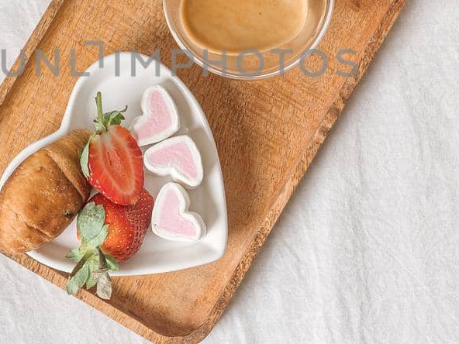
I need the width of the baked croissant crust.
4.3 centimetres
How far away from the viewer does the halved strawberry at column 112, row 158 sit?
62.7 centimetres
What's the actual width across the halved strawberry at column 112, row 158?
3.3 centimetres
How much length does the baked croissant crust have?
8.1 centimetres
